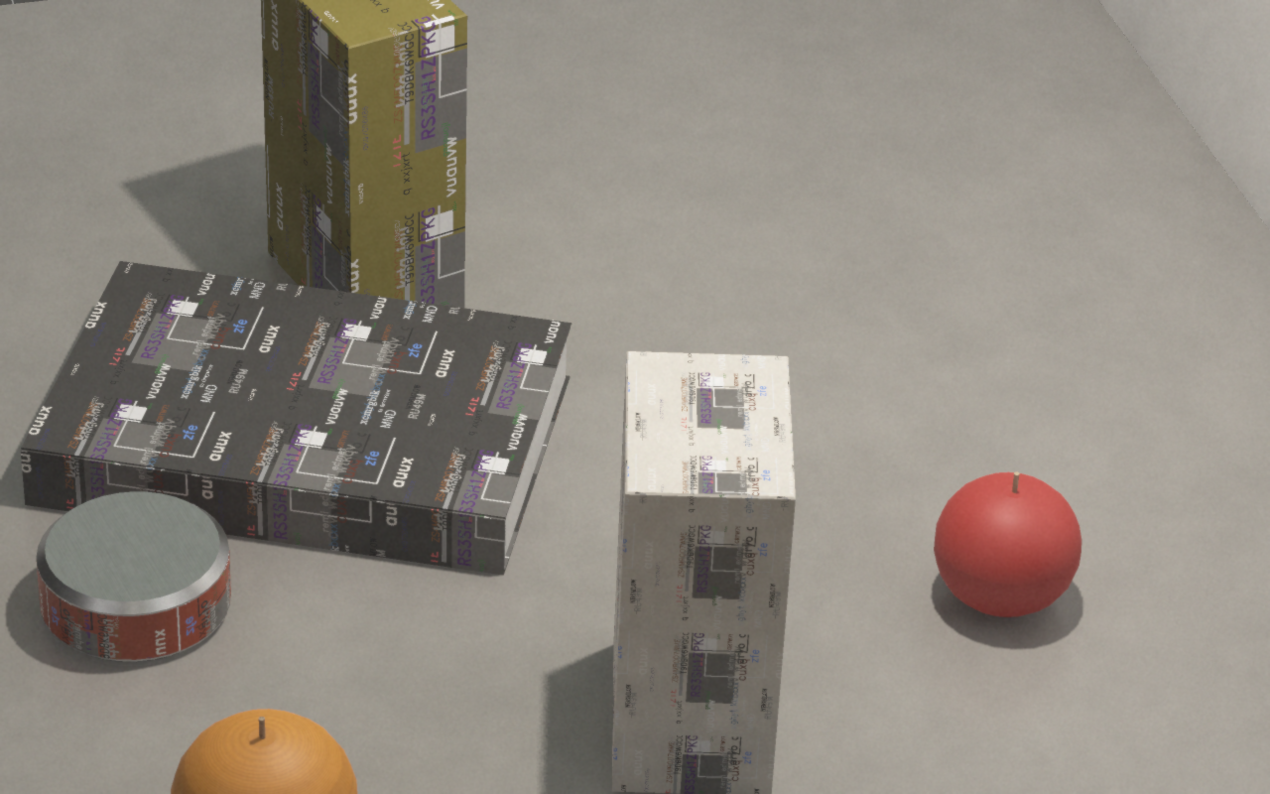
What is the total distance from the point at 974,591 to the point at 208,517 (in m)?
0.344

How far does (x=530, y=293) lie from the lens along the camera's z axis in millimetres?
1818

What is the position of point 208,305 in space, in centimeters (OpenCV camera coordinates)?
(-20.7, -4.5, 174.2)

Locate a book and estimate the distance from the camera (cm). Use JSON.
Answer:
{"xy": [306, 414], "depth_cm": 167.5}

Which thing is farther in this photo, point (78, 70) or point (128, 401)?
point (78, 70)

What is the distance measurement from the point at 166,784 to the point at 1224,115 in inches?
28.66

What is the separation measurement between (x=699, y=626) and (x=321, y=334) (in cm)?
33.5

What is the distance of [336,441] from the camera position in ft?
5.446

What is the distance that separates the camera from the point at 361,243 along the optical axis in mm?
1743

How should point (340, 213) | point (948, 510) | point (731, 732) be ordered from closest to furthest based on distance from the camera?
1. point (731, 732)
2. point (948, 510)
3. point (340, 213)

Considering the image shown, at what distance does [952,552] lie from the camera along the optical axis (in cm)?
160.2

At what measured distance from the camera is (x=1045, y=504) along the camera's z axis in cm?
160.0

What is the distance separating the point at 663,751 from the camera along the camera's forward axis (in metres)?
1.511

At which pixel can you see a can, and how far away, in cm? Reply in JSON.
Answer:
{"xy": [134, 577], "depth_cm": 157.4}

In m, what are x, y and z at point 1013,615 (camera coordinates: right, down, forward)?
(0.170, 0.098, 1.612)

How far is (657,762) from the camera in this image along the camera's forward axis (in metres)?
1.515

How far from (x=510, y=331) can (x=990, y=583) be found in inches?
11.16

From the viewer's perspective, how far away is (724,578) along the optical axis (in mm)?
1454

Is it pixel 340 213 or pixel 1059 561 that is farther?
pixel 340 213
